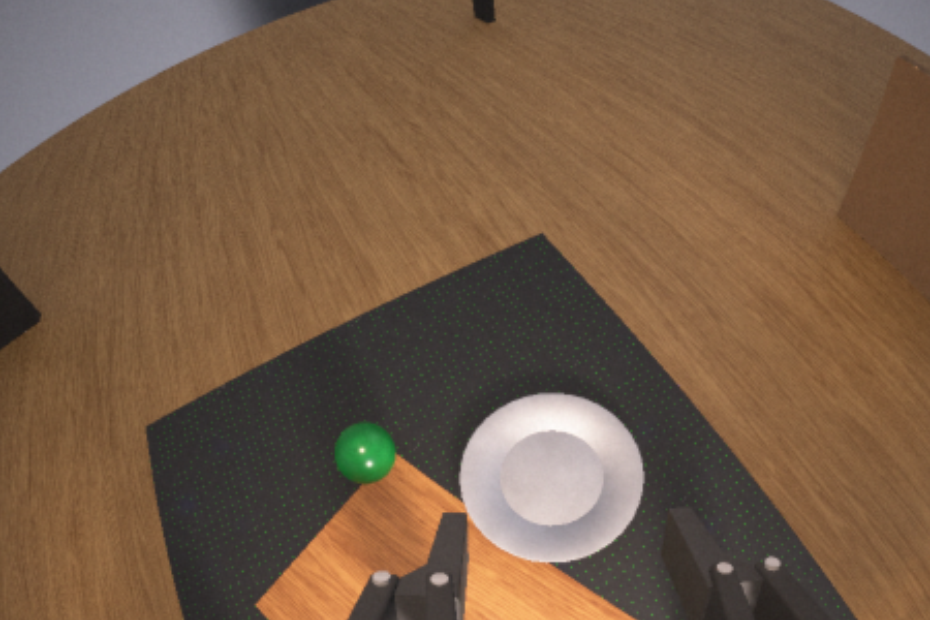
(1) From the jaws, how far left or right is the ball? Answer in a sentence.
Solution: The sideways correction needed to align the end effector with the ball is 15.8 centimeters left.
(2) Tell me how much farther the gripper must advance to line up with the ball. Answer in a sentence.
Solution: Depth-wise, along the approach, the ball lies in front of the fingers by 34.0 centimeters.
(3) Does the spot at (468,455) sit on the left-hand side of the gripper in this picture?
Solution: yes
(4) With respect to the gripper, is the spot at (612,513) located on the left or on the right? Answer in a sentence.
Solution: The side of the gripper that the spot at (612,513) is on is the right.
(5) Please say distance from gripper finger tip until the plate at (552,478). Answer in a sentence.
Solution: Measured at the fingertips, my distance to the plate is 40.3 centimeters.
